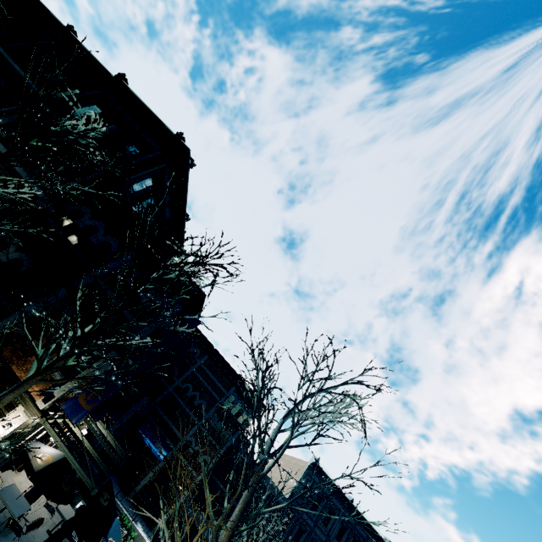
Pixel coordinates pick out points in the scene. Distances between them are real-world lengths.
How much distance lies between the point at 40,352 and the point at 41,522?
7.83m

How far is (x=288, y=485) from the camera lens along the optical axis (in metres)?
29.8

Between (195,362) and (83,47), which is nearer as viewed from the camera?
(83,47)

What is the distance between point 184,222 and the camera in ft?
62.8

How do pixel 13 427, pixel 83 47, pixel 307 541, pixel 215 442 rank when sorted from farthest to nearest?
pixel 307 541 → pixel 215 442 → pixel 83 47 → pixel 13 427

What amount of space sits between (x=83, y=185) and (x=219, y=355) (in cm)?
1942

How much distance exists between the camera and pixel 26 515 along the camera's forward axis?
10070 millimetres

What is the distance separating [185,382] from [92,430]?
38.7 ft

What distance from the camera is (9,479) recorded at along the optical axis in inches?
459

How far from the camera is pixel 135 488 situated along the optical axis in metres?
20.6

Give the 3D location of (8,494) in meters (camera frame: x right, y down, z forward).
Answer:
(-9.20, 7.83, 9.48)

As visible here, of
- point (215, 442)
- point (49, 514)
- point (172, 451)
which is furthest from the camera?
point (215, 442)

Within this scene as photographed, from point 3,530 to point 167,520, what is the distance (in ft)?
56.0

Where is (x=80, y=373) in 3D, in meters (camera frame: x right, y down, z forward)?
(-6.30, 3.40, 8.95)

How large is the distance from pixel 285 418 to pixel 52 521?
13.8m

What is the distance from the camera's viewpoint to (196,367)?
25.7 m

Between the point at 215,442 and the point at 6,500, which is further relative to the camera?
the point at 215,442

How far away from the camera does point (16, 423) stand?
26.7 feet

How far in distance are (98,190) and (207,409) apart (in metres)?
20.4

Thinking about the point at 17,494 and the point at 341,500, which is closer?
the point at 17,494

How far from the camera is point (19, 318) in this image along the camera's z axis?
9.30 meters

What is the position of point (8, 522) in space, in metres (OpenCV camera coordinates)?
(-9.09, 8.68, 9.37)

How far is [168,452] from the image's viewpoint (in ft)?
73.2
